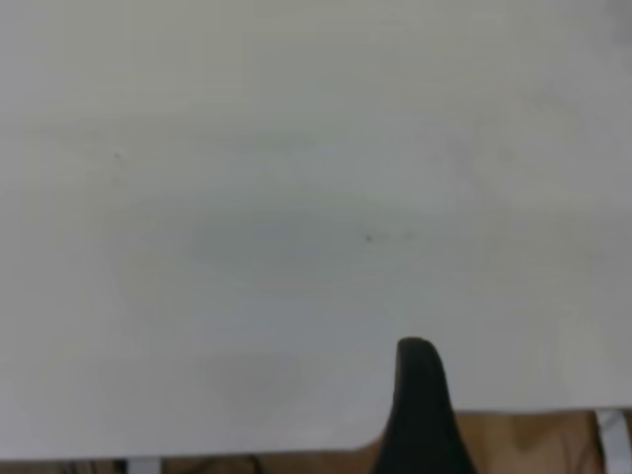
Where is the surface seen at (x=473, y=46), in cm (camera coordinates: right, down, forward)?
(14.5, -19.0, 58.7)

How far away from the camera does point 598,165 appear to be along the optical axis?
1.798 ft

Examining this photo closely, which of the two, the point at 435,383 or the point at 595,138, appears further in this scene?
the point at 595,138

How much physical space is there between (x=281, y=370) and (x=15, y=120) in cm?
29.2

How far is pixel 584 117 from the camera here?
572 mm

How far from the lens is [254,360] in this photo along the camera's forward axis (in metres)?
0.441

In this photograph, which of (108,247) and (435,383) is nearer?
(435,383)

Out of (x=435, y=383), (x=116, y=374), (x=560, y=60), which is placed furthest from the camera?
(x=560, y=60)

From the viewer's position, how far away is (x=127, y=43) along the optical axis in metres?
0.528

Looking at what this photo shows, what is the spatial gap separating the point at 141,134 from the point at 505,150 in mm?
316

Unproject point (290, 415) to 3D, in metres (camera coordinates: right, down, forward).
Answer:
(-0.022, 0.121, 0.427)

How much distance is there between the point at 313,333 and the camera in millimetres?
456

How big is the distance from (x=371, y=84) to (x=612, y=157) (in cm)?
22.8

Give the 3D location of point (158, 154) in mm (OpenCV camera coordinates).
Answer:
(-134, -73, 495)

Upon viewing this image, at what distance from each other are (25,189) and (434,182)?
32.9cm

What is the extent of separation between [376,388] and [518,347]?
120 mm

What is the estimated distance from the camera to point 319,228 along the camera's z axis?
49.2cm

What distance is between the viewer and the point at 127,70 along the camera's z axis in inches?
20.41

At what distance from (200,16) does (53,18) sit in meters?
0.125

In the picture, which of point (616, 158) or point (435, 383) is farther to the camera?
point (616, 158)

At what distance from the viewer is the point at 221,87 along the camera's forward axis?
0.527 meters

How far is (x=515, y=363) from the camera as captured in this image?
462mm

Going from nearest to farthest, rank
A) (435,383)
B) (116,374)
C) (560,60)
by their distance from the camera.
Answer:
1. (435,383)
2. (116,374)
3. (560,60)
